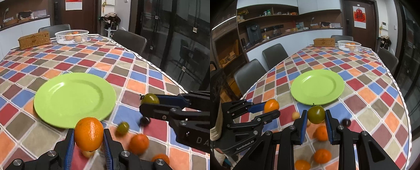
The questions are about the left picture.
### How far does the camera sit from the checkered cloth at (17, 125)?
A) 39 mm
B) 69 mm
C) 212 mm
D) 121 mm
C

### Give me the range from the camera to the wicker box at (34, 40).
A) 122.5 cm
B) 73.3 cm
B

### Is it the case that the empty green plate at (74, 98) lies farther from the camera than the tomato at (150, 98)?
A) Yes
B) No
A

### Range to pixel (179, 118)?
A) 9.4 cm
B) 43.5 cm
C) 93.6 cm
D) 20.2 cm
A

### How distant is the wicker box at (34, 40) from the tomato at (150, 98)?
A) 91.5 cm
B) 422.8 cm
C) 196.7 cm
A

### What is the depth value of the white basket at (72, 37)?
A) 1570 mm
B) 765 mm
B

